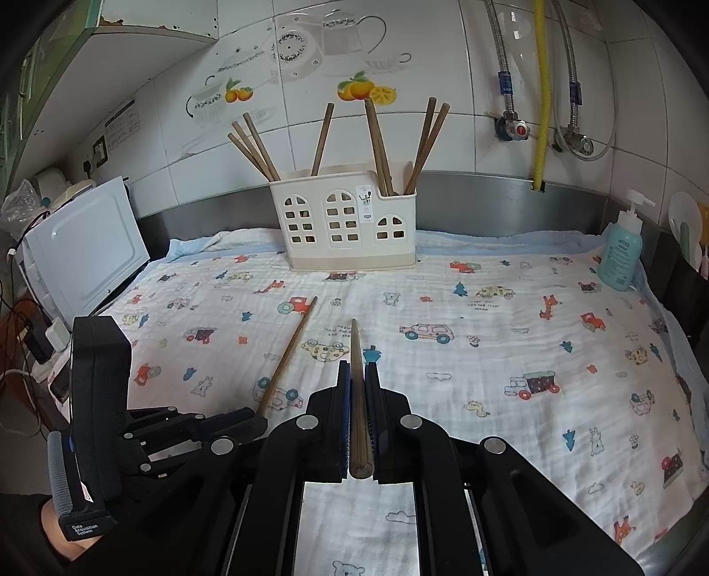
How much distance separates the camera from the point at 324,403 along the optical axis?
0.090 meters

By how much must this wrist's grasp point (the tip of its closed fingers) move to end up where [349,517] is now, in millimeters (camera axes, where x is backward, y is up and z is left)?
(-10, -106, 4)

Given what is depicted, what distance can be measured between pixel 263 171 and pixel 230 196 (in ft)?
0.706

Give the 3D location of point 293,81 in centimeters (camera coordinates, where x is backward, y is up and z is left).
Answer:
(-36.0, 39.2, 10.8)

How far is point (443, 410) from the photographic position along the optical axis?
0.655ft

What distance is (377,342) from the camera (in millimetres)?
269

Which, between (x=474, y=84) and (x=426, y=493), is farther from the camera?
(x=474, y=84)

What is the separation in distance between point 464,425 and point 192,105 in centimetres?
69.8

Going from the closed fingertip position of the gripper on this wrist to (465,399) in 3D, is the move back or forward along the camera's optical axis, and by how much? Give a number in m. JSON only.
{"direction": "forward", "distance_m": 0.074}

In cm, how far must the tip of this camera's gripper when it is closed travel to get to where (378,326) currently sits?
16.2

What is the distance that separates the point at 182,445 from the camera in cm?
18.4

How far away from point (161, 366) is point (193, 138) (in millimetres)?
479

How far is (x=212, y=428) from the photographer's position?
169 millimetres

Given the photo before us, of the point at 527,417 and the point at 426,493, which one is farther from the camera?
the point at 527,417

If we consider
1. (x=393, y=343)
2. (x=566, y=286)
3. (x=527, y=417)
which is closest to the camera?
(x=527, y=417)

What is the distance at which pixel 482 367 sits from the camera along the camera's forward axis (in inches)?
8.91

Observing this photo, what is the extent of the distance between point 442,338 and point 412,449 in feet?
0.673

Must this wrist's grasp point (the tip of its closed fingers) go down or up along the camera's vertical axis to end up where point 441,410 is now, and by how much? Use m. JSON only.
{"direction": "down", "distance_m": 0.052}

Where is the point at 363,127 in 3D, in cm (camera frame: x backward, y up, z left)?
(-40.3, 30.0, -1.6)

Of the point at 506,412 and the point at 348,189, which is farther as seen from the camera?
the point at 348,189

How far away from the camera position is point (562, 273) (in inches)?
12.89

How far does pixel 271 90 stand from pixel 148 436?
537mm

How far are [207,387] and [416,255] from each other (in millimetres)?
338

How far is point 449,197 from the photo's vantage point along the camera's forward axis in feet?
1.398

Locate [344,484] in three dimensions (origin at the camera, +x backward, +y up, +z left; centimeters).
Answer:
(-16.0, -12.8, 0.6)

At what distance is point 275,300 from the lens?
348mm

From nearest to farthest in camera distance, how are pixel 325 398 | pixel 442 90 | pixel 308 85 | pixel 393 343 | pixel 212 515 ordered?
pixel 212 515 < pixel 325 398 < pixel 393 343 < pixel 442 90 < pixel 308 85
